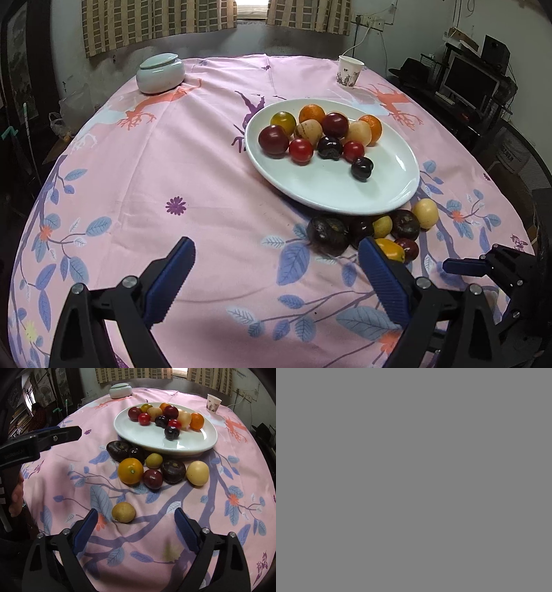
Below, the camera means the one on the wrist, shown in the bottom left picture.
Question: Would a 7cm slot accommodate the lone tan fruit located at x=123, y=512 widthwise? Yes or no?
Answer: Yes.

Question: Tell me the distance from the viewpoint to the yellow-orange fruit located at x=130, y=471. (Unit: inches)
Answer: Approx. 5.3in.

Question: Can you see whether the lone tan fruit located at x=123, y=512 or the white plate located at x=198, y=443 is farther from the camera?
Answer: The white plate.

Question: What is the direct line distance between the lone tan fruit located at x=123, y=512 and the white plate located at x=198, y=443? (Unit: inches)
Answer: Approx. 8.0in.

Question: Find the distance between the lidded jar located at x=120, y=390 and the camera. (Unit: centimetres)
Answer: Approx. 42.5cm.

